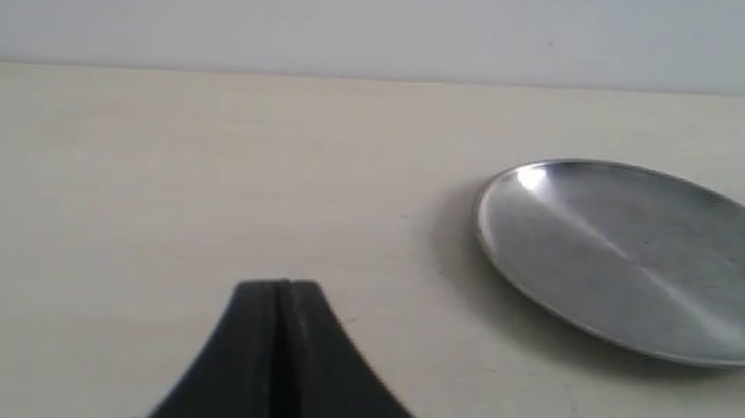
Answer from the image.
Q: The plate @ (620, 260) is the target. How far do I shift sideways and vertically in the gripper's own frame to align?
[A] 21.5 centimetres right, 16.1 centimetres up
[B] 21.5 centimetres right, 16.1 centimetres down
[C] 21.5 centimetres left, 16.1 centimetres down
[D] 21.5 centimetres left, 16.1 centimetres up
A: [B] 21.5 centimetres right, 16.1 centimetres down
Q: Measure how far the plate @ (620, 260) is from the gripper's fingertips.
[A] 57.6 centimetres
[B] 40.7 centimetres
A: [B] 40.7 centimetres
